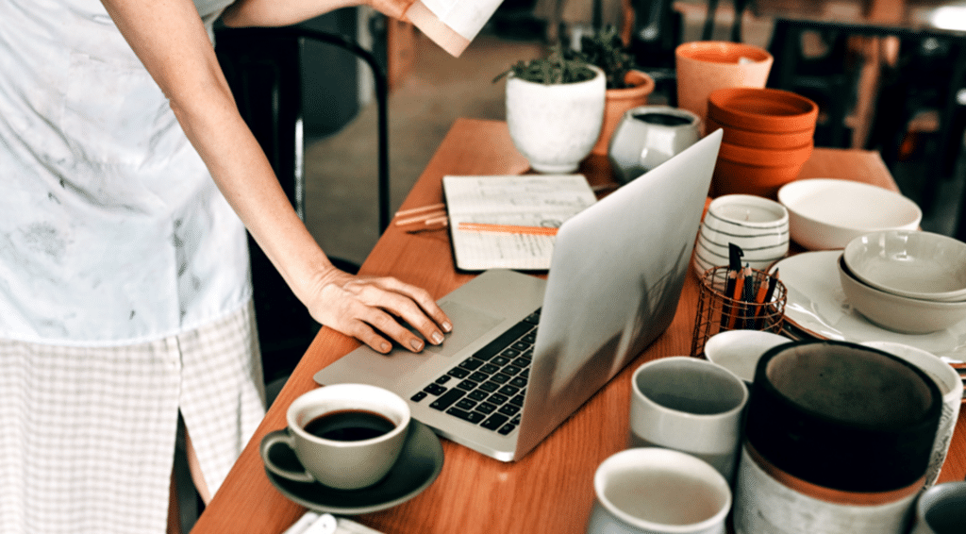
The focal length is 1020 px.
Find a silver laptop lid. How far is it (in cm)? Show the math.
Location: (613, 284)
Endpoints: (515, 455), (718, 130)
Apparent size = √((718 − 515)² + (455 − 130)²) = 383 px
Real size ≈ 33.7 cm
Distance = focal length × real size / apparent size = 1020 × 33.7 / 383 = 89.7 cm
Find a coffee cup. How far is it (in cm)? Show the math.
Location: (341, 436)
Endpoints: (262, 455), (408, 418)
Apparent size = √((408 − 262)² + (455 − 418)²) = 151 px
Real size ≈ 12.4 cm
Distance = focal length × real size / apparent size = 1020 × 12.4 / 151 = 83.8 cm
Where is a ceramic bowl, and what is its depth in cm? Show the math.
Location: (843, 210)
Endpoints: (777, 199), (921, 212)
Apparent size = √((921 − 777)² + (212 − 199)²) = 145 px
Real size ≈ 19.0 cm
Distance = focal length × real size / apparent size = 1020 × 19.0 / 145 = 133.7 cm
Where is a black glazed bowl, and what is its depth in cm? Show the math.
Location: (843, 415)
Endpoints: (753, 394), (934, 437)
Apparent size = √((934 − 753)² + (437 − 394)²) = 186 px
Real size ≈ 13.3 cm
Distance = focal length × real size / apparent size = 1020 × 13.3 / 186 = 72.9 cm
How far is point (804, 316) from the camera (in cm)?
107.7
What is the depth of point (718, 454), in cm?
76.8
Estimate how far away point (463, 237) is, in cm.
132.3
